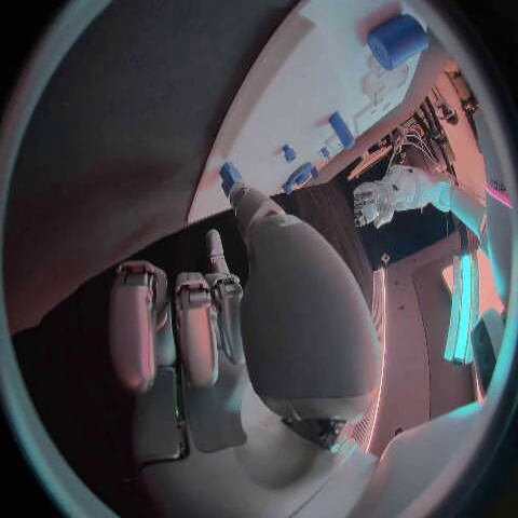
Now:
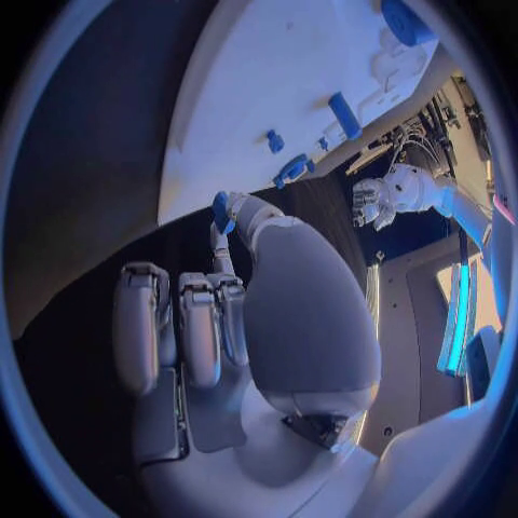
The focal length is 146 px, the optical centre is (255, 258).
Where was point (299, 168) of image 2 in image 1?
[305, 175]
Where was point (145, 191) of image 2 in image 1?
[184, 191]
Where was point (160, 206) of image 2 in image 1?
[191, 207]
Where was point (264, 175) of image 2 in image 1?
[275, 182]
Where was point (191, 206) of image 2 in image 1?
[216, 208]
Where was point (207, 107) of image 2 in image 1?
[248, 129]
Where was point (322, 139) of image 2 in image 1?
[323, 149]
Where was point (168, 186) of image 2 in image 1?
[204, 188]
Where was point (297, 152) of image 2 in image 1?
[303, 161]
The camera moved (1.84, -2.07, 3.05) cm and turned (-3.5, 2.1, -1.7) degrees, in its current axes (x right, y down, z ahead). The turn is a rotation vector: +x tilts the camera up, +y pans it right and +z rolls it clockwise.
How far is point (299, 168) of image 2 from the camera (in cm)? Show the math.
Match in image 1: (305, 175)
Lens distortion: too large to triangulate
Depth by eye ≈ 25.8 cm
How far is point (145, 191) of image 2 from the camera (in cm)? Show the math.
Match in image 1: (184, 191)
Lens distortion: too large to triangulate
Depth by eye ≈ 10.2 cm
